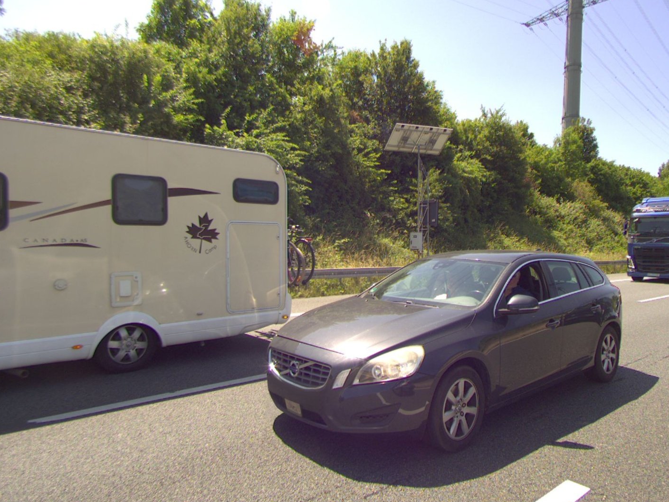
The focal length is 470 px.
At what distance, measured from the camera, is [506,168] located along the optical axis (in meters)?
34.6

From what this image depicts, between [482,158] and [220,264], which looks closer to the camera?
[220,264]

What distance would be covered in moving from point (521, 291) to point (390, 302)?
1557 millimetres

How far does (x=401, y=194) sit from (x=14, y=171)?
21401mm

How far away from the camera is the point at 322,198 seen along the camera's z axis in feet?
75.7

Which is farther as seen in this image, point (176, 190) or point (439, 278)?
point (176, 190)

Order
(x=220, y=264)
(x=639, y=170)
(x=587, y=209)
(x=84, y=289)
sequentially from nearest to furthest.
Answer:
(x=84, y=289) → (x=220, y=264) → (x=587, y=209) → (x=639, y=170)

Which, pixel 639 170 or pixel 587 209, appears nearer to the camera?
pixel 587 209

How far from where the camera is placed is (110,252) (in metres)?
5.58

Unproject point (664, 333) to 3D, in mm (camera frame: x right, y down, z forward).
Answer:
(5715, 1383, 7849)

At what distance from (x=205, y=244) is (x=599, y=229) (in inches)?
1568

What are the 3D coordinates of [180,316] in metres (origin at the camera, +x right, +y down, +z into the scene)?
(-1.92, 0.79, 6.07)

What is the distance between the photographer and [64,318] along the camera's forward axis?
5302 mm

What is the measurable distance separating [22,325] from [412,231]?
16698 mm

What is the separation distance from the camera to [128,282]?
570 cm

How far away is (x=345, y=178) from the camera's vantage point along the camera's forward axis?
77.7ft

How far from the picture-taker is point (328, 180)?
23.2 meters

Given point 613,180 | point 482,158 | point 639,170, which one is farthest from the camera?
point 639,170

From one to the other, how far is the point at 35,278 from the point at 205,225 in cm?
192

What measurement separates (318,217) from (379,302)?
17.4m

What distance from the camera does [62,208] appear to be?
526 cm

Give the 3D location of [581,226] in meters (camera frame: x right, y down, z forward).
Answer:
(20.70, -1.97, 38.25)

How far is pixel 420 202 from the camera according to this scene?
20928 millimetres
